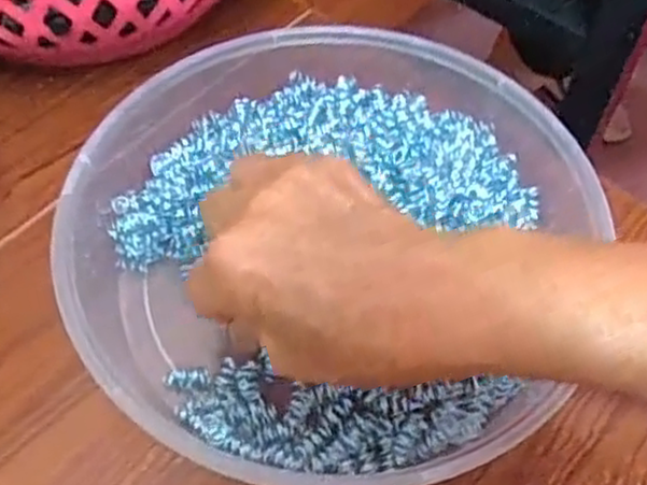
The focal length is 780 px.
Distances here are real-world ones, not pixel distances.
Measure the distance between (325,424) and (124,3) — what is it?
20.8 cm

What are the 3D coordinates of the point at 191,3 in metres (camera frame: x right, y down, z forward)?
(-0.065, -0.118, 0.387)

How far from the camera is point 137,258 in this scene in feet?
1.159

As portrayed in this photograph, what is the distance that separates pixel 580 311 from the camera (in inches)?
8.89

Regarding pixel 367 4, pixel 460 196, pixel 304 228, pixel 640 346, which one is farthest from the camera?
pixel 367 4

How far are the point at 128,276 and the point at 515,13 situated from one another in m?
0.331

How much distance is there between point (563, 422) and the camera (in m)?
0.320

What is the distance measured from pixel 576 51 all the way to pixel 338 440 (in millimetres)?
331

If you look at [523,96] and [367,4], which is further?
[367,4]

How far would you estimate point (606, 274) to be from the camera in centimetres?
23.2

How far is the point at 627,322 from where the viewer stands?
224 mm

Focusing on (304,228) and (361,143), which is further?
(361,143)

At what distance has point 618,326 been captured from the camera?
0.224m

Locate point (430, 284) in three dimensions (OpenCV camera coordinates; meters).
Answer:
(0.033, 0.013, 0.237)

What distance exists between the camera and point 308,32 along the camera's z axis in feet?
1.292

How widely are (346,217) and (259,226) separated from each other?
28 millimetres

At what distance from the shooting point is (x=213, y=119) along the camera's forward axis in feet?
1.280

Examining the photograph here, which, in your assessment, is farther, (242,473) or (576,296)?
(242,473)

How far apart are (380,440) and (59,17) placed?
0.770ft

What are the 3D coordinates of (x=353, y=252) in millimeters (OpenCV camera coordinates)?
(10, 3, 244)

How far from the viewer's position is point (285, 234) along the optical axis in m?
0.249

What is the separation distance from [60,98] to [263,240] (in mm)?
235

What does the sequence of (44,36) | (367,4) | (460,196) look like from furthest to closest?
(367,4)
(44,36)
(460,196)
